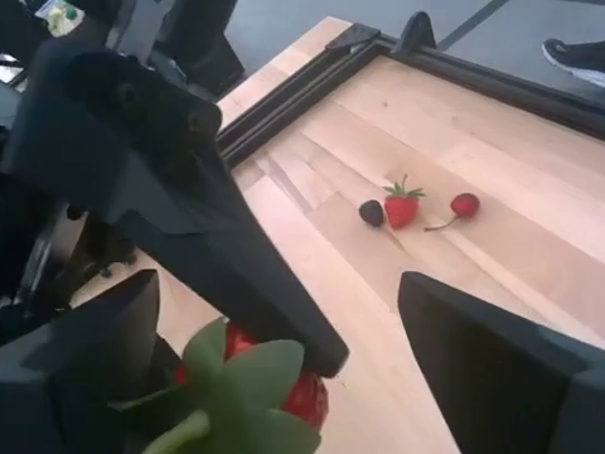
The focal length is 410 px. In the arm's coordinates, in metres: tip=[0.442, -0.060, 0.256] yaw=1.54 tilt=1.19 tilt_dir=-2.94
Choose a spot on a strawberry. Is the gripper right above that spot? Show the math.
Strawberry: pixel (267, 377)
Spot straight below the gripper: (288, 295)
Gap right in the picture ~ 0.004 m
Gap up in the picture ~ -0.031 m
Picture right, in the arm's axes = (cos(yaw), sin(yaw)) = (cos(1.54), sin(1.54)) = (0.031, 1.000)
Picture up, in the arm's axes = (-sin(yaw), cos(yaw)) = (-1.000, 0.031)
Move = gap right * picture right + gap up * picture up = 0.004 * (0.031, 1.000) + (-0.031) * (-1.000, 0.031) = (0.031, 0.003) m
Goal = tip + move = (0.442, -0.060) + (0.031, 0.003) = (0.473, -0.057) m
Length of the move = sqrt(0.031**2 + 0.003**2) = 0.031 m
Lined up (within 0.02 m)? 0.031 >= 0.02, so no
